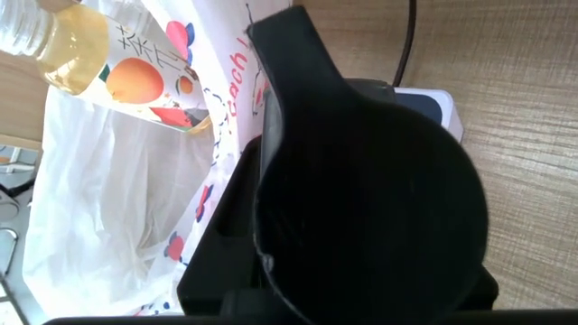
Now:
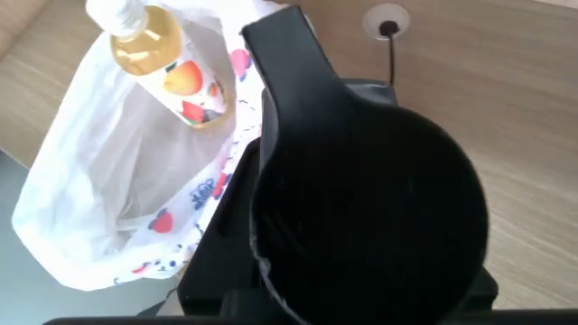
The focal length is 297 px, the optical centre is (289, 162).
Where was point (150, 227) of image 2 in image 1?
[165, 254]
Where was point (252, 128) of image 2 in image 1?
[222, 120]
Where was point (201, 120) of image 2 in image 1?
[191, 123]
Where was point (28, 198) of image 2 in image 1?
[38, 247]
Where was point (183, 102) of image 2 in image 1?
[153, 109]
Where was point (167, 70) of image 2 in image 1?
[103, 79]
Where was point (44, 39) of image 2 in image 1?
hidden
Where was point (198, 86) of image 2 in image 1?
[158, 86]
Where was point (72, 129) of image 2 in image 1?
[62, 168]
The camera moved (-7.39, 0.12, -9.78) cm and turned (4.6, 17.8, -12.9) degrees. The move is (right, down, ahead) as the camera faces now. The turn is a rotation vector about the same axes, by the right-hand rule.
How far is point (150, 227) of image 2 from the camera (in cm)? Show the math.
Match in image 1: (165, 254)
Lens distortion: small
Corrected for the turn = (165, 254) rotated by (-4.6, -17.8, 12.9) degrees = (3, 255)
Parallax in x = 3 - 150 = -147 px
Pixels from centre = 3 - 289 = -286 px
Depth = (focal length × move right - pixels from centre × move ahead) / parallax = (297 × (-7.39) - (-286) × (-9.78)) / (-147) = (-2194.83 - 2797.08) / (-147) = -4991.91 / (-147) = 34.0 cm
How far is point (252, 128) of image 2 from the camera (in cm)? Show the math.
Match in image 1: (222, 120)
Lens distortion: small
Corrected for the turn = (222, 120) rotated by (-4.6, -17.8, 12.9) degrees = (127, 114)
Parallax in x = 127 - 252 = -125 px
Pixels from centre = 127 - 289 = -162 px
Depth = (focal length × move right - pixels from centre × move ahead) / parallax = (297 × (-7.39) - (-162) × (-9.78)) / (-125) = (-2194.83 - 1584.36) / (-125) = -3779.19 / (-125) = 30.2 cm
